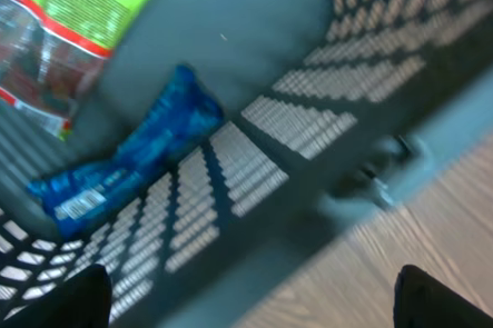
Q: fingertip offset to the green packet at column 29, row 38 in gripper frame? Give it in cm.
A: left: 17.0, then up: 3.3, then forward: 22.1
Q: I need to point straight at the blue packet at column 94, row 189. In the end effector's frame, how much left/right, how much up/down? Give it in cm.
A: left: 13.0, then down: 8.7
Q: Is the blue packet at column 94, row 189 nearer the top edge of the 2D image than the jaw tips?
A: yes
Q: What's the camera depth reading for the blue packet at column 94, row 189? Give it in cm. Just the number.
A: 30.7
